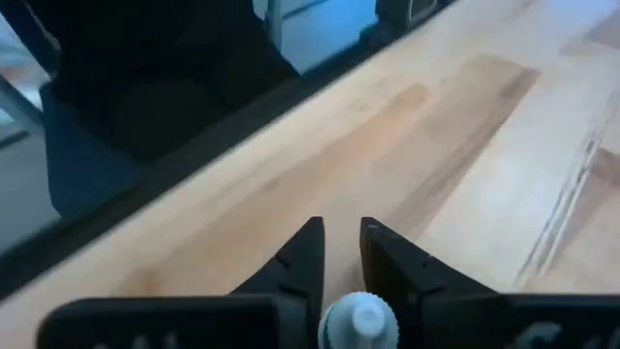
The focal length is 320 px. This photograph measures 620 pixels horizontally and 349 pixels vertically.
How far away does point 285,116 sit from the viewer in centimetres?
18.1

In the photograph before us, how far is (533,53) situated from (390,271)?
23.8cm

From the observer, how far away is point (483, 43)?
23.7 centimetres

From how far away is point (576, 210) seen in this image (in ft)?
0.464

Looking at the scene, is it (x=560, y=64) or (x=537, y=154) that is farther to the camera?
(x=560, y=64)

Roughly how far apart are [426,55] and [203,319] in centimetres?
23.4

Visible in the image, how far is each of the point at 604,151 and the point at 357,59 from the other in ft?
0.496

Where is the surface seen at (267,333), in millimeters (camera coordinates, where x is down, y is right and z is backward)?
(18, -6, -36)

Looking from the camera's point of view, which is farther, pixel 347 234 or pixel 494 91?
pixel 494 91

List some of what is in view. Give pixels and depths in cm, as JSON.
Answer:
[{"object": "white-capped bottle", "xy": [356, 318], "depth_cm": 6.6}]

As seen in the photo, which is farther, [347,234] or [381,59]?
[381,59]

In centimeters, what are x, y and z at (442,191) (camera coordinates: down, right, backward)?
(0.8, 5.9, -14.8)

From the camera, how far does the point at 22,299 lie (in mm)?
113

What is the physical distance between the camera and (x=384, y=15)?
0.235m

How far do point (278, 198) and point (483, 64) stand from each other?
177 mm

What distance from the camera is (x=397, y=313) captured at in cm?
7.1

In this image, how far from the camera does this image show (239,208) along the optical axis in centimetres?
14.0

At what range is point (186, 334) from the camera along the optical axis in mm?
36
